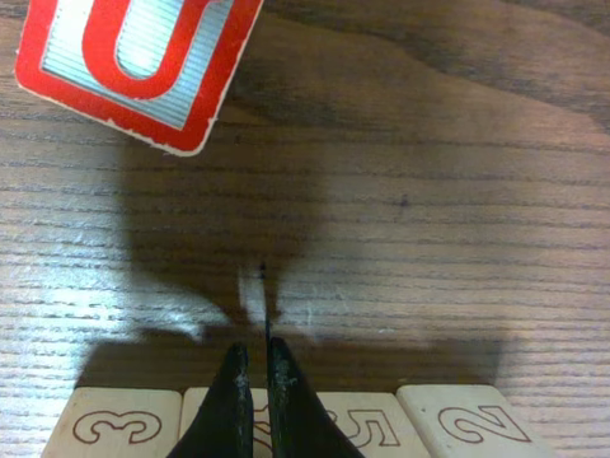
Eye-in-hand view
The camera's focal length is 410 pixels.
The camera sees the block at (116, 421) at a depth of 4 in.
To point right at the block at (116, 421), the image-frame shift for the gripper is down.
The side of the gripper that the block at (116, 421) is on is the left.
